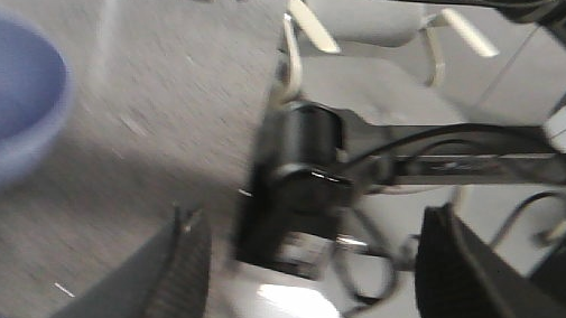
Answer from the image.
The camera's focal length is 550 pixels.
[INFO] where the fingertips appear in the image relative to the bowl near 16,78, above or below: below
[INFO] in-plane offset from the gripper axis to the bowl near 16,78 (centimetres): 23.1 left / 7.4 down
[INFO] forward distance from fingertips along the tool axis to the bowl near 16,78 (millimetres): 314
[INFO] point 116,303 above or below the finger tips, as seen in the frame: below
